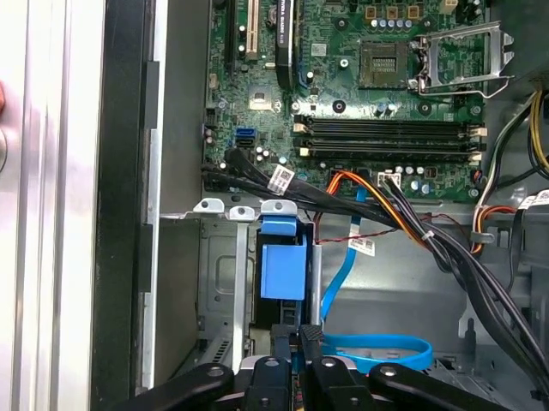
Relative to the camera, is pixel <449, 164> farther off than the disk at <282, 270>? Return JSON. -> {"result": true}
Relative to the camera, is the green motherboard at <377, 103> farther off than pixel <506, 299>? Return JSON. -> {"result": true}
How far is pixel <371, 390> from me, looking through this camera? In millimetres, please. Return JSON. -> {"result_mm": 108}
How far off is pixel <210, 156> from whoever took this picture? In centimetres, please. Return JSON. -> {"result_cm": 31}
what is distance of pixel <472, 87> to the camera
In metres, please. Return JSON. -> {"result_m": 0.29}
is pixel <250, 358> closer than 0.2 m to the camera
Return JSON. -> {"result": true}
